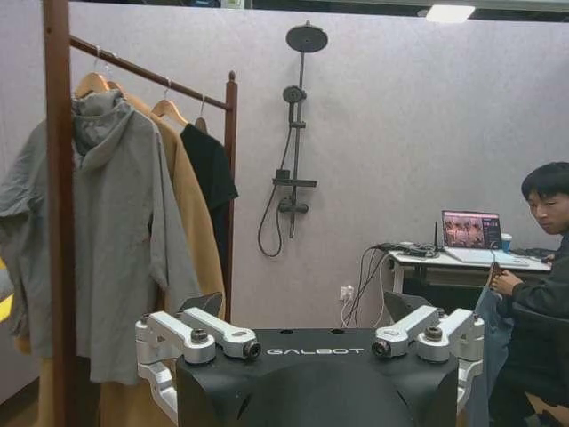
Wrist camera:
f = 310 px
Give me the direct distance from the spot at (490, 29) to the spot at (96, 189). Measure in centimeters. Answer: Around 231.5 centimeters.
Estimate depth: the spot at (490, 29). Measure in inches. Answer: Around 73.1 inches.
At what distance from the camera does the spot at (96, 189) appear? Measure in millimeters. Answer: Around 698 millimeters.
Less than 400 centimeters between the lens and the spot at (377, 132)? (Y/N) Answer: Y.
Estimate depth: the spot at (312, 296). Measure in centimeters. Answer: Around 201.6 centimeters.
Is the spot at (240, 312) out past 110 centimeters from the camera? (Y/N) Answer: Y.
